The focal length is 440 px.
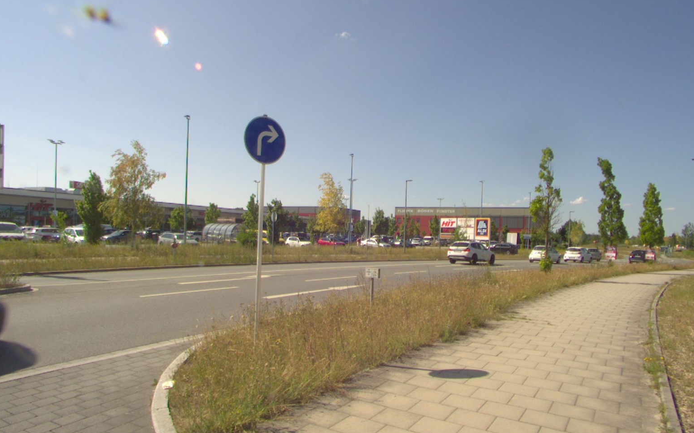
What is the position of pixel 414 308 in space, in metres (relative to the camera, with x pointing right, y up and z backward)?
(1.34, -1.79, -8.85)

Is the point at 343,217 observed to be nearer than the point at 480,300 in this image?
No

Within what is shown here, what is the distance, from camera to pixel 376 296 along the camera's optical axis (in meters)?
9.85

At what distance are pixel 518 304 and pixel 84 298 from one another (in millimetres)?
10072

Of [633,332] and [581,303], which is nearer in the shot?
[633,332]

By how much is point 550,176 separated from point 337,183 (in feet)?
72.0

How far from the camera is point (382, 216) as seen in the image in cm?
5296

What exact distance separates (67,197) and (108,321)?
69512 millimetres

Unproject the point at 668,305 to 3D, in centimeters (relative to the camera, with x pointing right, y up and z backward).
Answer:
(818, -220, -1138)

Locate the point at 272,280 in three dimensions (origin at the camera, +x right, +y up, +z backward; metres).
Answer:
(-2.55, -2.08, -14.89)

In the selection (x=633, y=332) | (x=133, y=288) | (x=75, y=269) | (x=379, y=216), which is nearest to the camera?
(x=633, y=332)

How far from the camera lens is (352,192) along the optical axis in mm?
50158

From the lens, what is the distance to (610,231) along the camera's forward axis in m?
28.9

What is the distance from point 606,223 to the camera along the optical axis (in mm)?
29083

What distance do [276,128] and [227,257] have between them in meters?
17.8

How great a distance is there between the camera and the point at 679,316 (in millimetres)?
9705

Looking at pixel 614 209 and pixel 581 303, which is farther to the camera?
pixel 614 209

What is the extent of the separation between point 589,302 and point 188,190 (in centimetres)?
3075

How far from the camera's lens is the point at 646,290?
15.9m

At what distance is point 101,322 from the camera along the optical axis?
24.3ft

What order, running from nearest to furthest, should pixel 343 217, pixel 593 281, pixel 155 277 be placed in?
pixel 155 277, pixel 593 281, pixel 343 217

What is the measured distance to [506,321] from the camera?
8.59 m

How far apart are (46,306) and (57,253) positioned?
1069 cm
